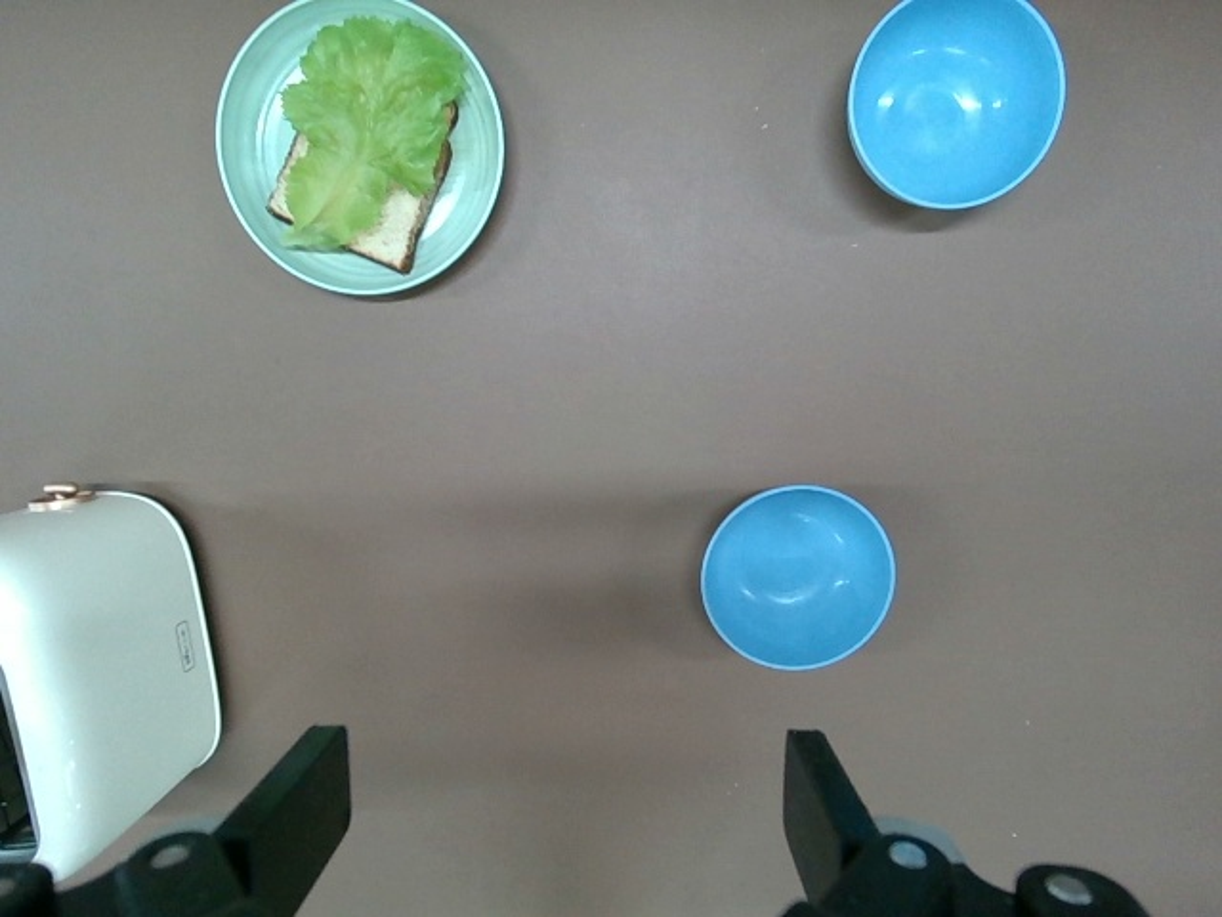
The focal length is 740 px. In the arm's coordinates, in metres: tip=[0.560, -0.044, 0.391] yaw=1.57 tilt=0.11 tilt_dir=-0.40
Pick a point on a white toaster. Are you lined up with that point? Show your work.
White toaster: pixel (107, 673)
Where the gripper would land: (625, 450)
Offset right in the picture ≈ -0.328 m
Offset up in the picture ≈ -0.121 m
Picture right, in the arm's axes = (cos(yaw), sin(yaw)) = (cos(1.57), sin(1.57)) = (0.001, 1.000)
Picture up, in the arm's axes = (-sin(yaw), cos(yaw)) = (-1.000, 0.001)
Move = offset right × picture right + offset up × picture up = -0.328 × (0.001, 1.000) + (-0.121) × (-1.000, 0.001) = (0.121, -0.328) m
New position = tip + move = (0.560, -0.044) + (0.121, -0.328) = (0.681, -0.372) m
Length of the move = √(0.121² + (-0.328)²) = 0.350 m
Lined up (within 0.02 m)? 0.350 ≥ 0.02, so no
